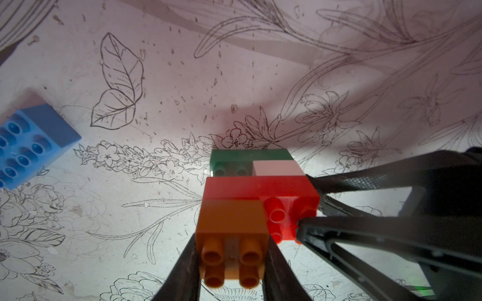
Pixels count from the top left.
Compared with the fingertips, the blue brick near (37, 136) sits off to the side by 13.0 cm to the left.
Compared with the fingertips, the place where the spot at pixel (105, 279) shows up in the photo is lower.
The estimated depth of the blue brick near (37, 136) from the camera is 11.2 cm.
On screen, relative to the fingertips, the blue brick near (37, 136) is higher.
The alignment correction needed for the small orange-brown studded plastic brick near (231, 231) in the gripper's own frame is 0.1 cm to the left and 2.6 cm up.
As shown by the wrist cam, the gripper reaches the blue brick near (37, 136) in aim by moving up.
